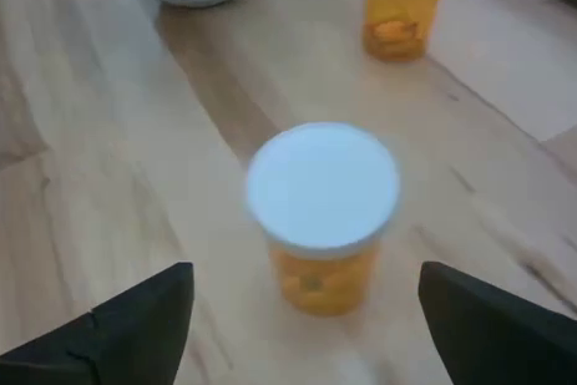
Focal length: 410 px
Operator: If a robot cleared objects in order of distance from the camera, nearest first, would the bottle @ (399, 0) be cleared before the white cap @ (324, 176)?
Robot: no
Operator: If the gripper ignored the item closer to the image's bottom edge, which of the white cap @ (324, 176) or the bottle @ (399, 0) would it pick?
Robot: the bottle
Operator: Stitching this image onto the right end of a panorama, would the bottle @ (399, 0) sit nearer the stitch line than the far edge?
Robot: no
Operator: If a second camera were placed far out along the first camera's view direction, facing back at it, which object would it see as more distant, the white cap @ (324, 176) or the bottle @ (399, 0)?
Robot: the white cap
